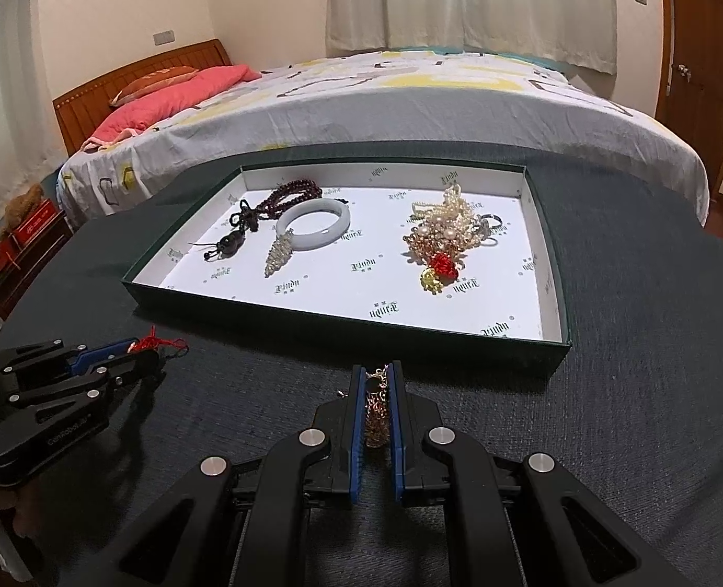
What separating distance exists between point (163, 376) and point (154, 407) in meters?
0.025

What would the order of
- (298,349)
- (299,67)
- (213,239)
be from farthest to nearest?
(299,67) > (213,239) > (298,349)

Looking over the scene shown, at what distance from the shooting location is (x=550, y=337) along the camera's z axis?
0.518ft

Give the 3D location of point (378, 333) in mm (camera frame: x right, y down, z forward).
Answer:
(9, 20, 160)

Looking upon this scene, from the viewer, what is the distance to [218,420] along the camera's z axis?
16.5 cm

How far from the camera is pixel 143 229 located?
0.365 m

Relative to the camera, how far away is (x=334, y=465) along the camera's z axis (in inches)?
2.73

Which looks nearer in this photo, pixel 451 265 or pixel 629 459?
pixel 629 459

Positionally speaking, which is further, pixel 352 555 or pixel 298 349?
pixel 298 349

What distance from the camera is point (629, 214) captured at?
265 mm

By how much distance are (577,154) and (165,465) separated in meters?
0.610

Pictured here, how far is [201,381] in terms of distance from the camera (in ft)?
0.608

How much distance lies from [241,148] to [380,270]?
513 millimetres

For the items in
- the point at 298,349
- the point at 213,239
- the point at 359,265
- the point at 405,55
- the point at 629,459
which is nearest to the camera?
the point at 629,459

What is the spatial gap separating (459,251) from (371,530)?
0.190m

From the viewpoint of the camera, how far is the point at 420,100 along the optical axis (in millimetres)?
437

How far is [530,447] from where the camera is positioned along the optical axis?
130mm

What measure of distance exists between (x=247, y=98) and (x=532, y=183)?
80.1cm

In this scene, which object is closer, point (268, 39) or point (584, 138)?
point (584, 138)

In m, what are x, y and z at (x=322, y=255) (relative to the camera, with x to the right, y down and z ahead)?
(-0.032, -0.031, 0.256)

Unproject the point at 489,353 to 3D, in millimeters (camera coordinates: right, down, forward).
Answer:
(63, 30, 147)

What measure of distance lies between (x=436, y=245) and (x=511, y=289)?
0.063 m

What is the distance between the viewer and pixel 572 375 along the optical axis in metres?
0.152
